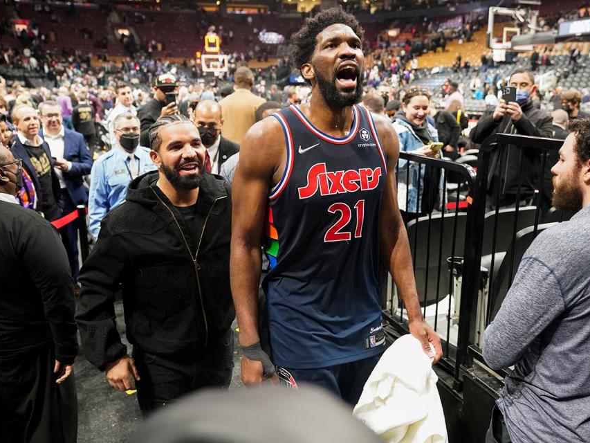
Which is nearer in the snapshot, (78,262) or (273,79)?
(78,262)

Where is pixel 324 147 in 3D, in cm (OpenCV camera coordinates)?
(11, -28, 191)

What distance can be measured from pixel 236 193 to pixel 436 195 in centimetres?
240

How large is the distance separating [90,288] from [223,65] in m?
17.3

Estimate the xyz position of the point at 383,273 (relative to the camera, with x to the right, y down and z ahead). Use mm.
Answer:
(623, 363, 3557)

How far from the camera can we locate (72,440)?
270 cm

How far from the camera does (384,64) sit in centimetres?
3278

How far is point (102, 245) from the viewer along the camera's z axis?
2.11m

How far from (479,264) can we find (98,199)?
3.03m

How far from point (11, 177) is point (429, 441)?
2291 millimetres

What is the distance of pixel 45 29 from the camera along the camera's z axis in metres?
35.7

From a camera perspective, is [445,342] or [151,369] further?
[445,342]

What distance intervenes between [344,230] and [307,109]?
0.50 m

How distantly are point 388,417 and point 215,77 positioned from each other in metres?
24.1

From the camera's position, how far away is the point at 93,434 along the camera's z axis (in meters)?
3.12

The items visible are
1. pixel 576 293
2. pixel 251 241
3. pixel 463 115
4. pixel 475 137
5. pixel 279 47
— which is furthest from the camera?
pixel 279 47

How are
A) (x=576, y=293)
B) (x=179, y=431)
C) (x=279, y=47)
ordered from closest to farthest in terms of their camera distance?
(x=179, y=431)
(x=576, y=293)
(x=279, y=47)

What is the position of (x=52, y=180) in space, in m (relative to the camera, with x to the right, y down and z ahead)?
(-2.26, -0.38, 4.68)

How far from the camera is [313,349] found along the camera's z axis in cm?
191

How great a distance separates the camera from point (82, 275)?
84.8 inches

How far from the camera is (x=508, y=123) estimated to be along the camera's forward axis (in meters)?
4.48

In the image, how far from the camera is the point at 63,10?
37.4m

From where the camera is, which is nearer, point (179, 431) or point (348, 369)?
point (179, 431)
